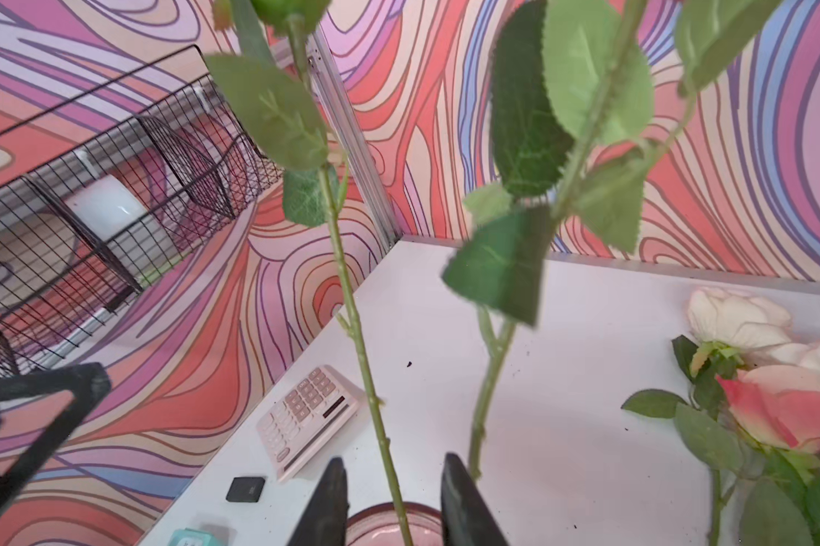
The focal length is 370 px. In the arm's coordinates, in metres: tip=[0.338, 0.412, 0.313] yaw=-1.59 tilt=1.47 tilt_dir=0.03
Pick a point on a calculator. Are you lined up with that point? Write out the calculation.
Calculator: pixel (305, 420)
Where the gripper would land if lowered vertically: below the image
Offset right in the image: about -0.215 m
Offset up in the image: about 0.245 m
Image right, in the arm's axes = (cos(yaw), sin(yaw)) = (cos(-1.59), sin(-1.59)) = (-0.019, -1.000)
Image up, in the arm's axes = (-sin(yaw), cos(yaw)) = (1.000, -0.019)
Move = offset right * image right + offset up * image up = -0.215 * (-0.019, -1.000) + 0.245 * (1.000, -0.019) = (0.249, 0.210) m
Target = tip + move = (0.338, 0.412) + (0.249, 0.210) = (0.587, 0.622) m
Distance to move = sqrt(0.249^2 + 0.210^2) = 0.326 m
Lined up (within 0.02 m)? 0.326 >= 0.02, so no
